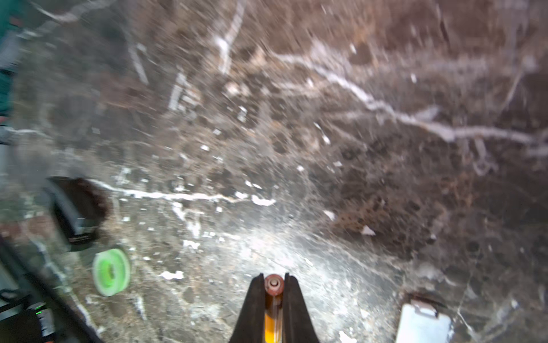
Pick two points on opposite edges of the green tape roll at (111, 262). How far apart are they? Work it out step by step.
Physical span ≈ 5.0 cm
Opposite edges: (105, 251), (117, 292)
Span in the image = √((117 − 105)² + (292 − 251)²) = 43 px
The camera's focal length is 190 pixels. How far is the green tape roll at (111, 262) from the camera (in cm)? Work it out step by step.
Distance = focal length × physical span / span in the image = 190 × 5.0 / 43 = 22.1 cm
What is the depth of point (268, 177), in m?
0.169
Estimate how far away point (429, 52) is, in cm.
12.7
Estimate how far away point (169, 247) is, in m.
0.213
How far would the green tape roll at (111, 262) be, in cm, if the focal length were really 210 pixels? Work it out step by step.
Distance = focal length × physical span / span in the image = 210 × 5.0 / 43 = 24.4 cm
